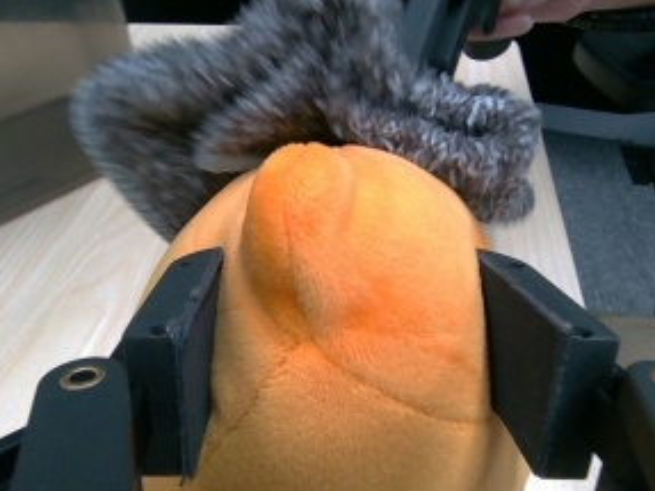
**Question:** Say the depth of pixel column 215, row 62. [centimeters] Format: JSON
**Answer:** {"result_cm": 11.3}

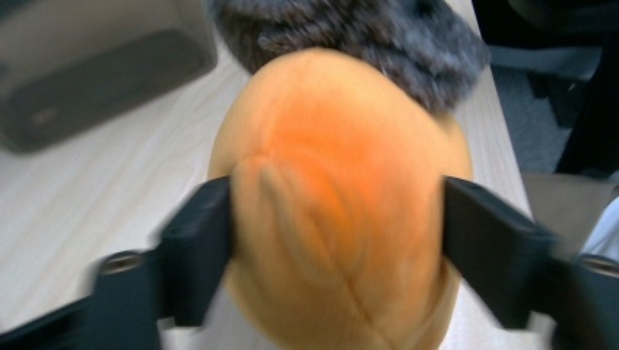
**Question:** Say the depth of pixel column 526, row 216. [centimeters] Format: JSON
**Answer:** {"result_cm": 7.0}

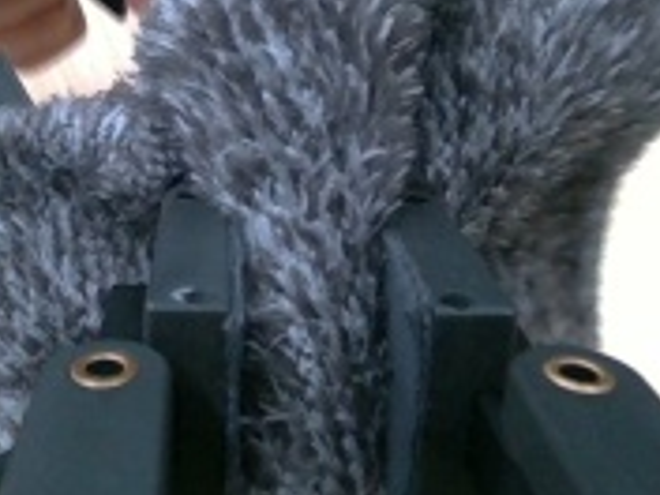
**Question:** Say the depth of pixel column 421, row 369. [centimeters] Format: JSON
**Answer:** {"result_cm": 8.0}

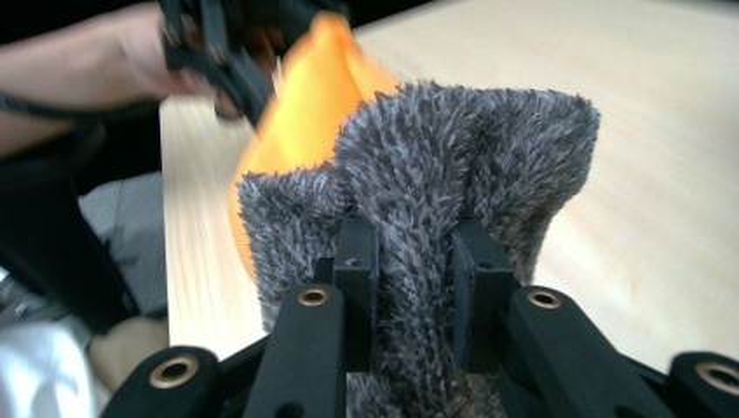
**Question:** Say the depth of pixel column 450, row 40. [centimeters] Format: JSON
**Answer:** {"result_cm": 46.2}

